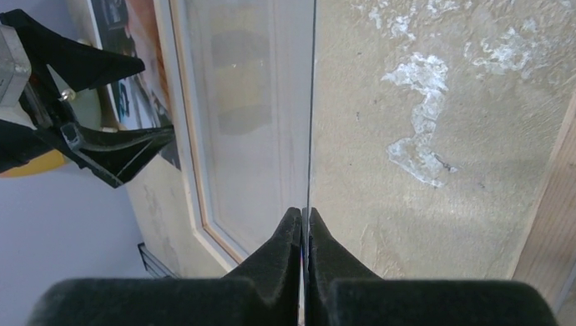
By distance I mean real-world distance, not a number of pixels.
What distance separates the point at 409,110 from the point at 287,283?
0.386ft

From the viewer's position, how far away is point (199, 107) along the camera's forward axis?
0.353 metres

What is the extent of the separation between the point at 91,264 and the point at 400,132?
2.741 feet

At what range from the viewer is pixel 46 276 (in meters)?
0.759

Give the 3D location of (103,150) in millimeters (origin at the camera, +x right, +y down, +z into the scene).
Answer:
(-152, -10, 308)

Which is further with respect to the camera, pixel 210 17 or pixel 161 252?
pixel 161 252

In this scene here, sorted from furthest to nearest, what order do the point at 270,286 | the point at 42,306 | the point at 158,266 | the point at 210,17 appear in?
the point at 158,266 > the point at 210,17 > the point at 270,286 > the point at 42,306

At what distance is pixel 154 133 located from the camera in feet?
1.169

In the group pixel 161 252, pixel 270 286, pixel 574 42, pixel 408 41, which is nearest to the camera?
pixel 270 286

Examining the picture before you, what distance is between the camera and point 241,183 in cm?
32.8

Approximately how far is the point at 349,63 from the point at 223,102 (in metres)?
0.150

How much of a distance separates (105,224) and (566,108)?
874mm

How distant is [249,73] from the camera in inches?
10.49

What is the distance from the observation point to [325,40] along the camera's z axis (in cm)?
19.6

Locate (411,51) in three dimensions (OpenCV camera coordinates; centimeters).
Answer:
(5.4, -4.8, 15.6)

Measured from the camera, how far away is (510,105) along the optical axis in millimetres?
129

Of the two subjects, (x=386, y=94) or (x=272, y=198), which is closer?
(x=386, y=94)

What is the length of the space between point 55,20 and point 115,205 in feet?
1.298

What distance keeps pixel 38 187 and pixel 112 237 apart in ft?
0.585

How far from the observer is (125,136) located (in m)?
0.333

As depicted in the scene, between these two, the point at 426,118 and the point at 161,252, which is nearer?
the point at 426,118

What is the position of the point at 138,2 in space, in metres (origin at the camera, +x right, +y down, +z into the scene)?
(-0.157, -0.168, 0.393)

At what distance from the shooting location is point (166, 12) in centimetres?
32.7
